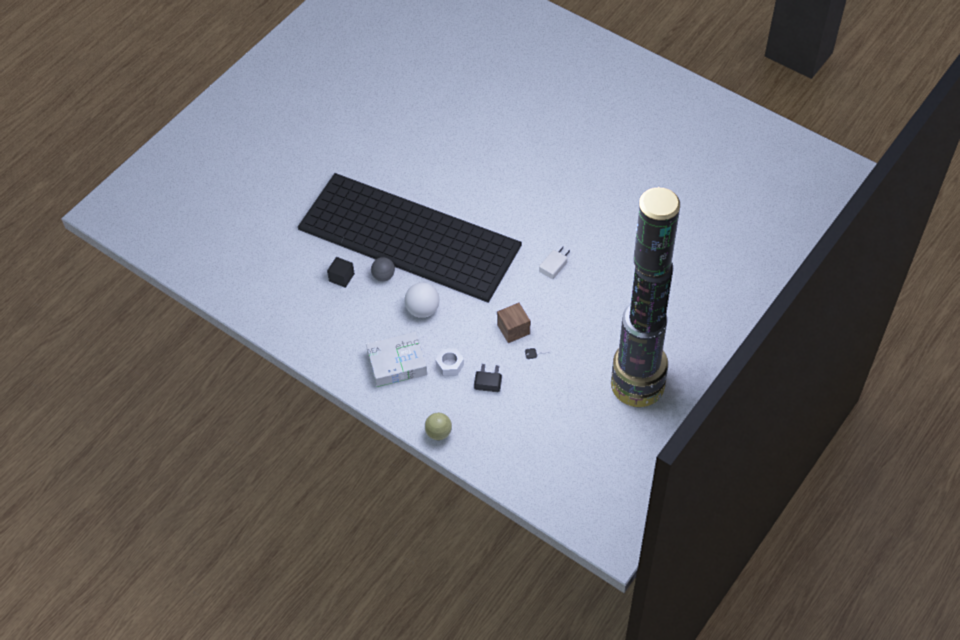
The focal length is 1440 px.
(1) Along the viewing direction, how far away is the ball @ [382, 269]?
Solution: It's about 234 cm away.
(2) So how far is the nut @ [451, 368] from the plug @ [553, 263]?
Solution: Estimated: 26 cm.
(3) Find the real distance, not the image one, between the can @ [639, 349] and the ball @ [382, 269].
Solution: About 48 cm.
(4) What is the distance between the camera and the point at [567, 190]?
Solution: About 248 cm from the camera.
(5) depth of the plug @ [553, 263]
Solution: It's 237 cm away.
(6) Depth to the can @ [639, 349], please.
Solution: 211 cm.
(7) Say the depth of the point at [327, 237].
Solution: 241 cm or so.
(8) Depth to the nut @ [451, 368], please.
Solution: Maybe 225 cm.
